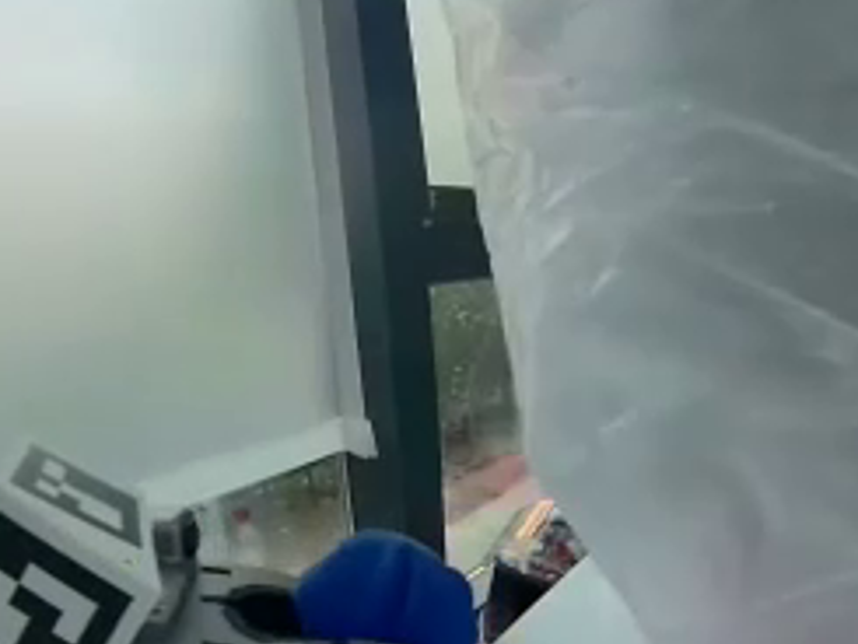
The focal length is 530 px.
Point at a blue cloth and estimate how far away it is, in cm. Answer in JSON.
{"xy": [383, 589], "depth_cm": 22.7}
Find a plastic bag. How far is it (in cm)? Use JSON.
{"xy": [789, 316], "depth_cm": 6.9}
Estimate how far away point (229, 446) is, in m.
0.65
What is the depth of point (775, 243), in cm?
6.9
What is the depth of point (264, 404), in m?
0.67
